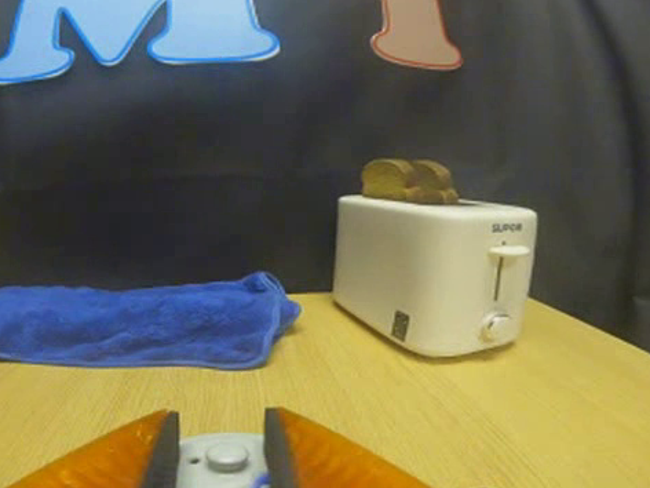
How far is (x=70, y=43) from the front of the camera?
39.2 centimetres

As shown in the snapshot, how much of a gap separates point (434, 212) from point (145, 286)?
37.5 centimetres

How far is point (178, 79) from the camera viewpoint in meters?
0.454

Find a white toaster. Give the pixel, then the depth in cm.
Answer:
(434, 273), 37.9 cm

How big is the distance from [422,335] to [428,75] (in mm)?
424

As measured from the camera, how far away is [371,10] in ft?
1.678

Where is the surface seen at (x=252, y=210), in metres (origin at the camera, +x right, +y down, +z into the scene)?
(-0.091, -0.049, 0.528)

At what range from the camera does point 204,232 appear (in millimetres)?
515

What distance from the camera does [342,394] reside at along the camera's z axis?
310mm

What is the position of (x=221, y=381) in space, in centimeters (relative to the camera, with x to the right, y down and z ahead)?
(-8.0, 12.5, 31.3)

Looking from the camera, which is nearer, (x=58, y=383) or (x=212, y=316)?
(x=58, y=383)

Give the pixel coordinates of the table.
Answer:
(555,425)

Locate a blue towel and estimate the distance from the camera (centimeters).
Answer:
(121, 321), 35.1 centimeters

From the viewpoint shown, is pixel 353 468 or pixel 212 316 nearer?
pixel 353 468

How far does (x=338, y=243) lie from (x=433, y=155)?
0.705 ft

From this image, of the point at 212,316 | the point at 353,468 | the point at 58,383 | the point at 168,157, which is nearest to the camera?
the point at 353,468

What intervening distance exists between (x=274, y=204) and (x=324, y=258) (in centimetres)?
10.8

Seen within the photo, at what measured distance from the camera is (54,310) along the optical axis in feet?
1.063

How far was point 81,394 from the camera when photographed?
0.834ft

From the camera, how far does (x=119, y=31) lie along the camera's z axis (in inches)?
16.15
